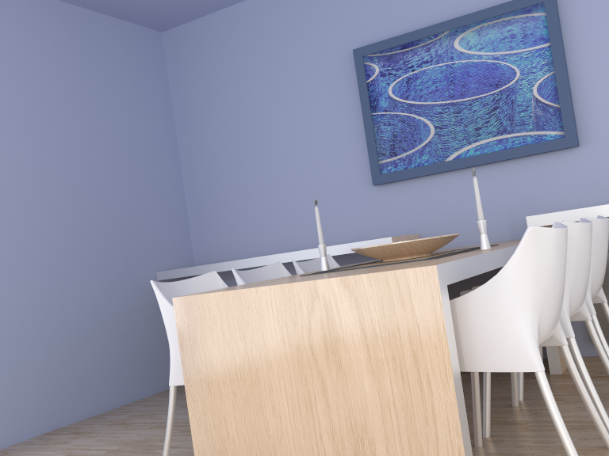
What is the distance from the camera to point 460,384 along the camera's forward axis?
2.09 metres

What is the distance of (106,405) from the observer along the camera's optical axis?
442cm

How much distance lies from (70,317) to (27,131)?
45.8 inches

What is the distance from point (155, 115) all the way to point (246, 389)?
3.32 meters

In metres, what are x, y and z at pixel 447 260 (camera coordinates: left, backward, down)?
(-0.47, -2.35, 0.11)

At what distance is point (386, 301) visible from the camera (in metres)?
2.14

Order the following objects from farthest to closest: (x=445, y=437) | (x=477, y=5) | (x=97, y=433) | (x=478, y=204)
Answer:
(x=477, y=5) > (x=97, y=433) > (x=478, y=204) > (x=445, y=437)

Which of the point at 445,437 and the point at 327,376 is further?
the point at 327,376

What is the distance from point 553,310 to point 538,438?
0.71m

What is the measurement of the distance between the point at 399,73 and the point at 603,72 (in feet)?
3.86

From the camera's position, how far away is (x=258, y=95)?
16.7ft

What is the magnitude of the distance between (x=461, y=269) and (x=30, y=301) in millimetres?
2761

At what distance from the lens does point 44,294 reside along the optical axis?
4.13 metres

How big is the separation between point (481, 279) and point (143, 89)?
2783 millimetres

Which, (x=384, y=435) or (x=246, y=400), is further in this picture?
(x=246, y=400)

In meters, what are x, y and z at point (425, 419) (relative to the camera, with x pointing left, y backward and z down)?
(-0.36, -2.09, 0.57)

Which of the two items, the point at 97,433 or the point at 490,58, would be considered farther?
the point at 490,58

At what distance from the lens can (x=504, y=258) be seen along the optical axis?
277 centimetres

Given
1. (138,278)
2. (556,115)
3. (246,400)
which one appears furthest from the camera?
(138,278)

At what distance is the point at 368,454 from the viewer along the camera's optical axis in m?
2.19

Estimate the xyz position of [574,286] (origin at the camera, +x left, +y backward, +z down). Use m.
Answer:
(-1.01, -2.67, 0.22)

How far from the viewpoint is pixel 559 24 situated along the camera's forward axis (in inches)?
159

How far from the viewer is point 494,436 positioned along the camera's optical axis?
2.74 m
